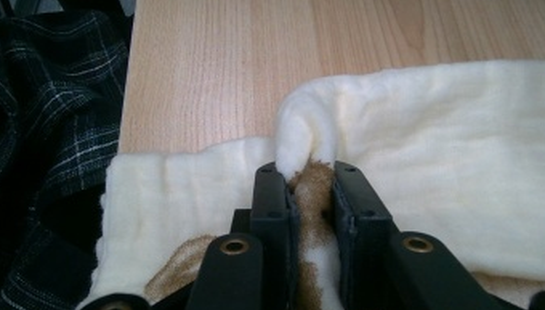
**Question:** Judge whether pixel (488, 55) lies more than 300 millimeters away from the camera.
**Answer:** no

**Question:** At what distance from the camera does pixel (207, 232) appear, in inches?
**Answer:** Close to 3.6 inches.

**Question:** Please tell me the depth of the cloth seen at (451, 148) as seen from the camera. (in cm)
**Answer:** 9.5 centimeters.

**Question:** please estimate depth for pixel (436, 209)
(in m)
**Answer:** Pixel (436, 209) sits about 0.092 meters away.

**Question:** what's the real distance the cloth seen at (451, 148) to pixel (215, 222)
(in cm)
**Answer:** Roughly 6.7 centimeters in a straight line.

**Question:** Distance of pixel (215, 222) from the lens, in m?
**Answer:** About 0.092 meters.

